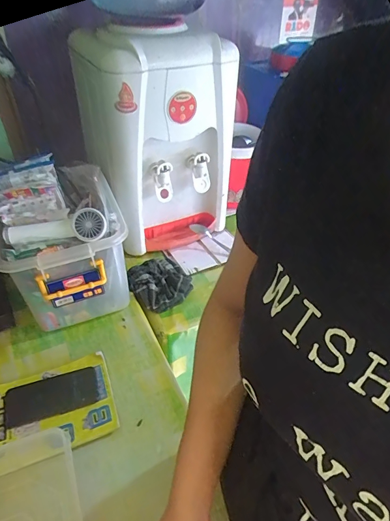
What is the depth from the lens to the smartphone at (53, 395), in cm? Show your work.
Edge pixels: (4, 411), (104, 381)
Real span across the line of sight ≈ 18.1 cm
Apparent span = √((104 − 4)² + (411 − 381)²) = 104 px
Focal length ≈ 370 px
Depth = focal length × real span / apparent span = 370 × 18.1 / 104 = 64.4 cm
